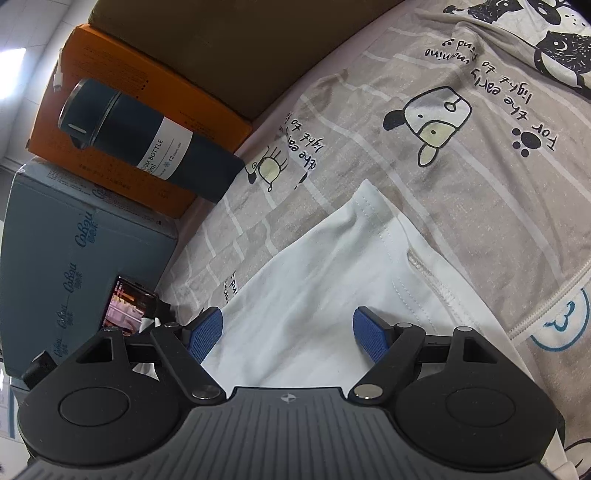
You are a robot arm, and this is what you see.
Please verify whether the lens is less than 20 in from the surface at (272, 98). Answer yes or no. -> yes
Depth of the surface at (70, 285) from the viewer, in inches? -> 12.8 in
Which one is less deep in the scene, the surface at (253, 230) or the surface at (376, 297)? -> the surface at (376, 297)
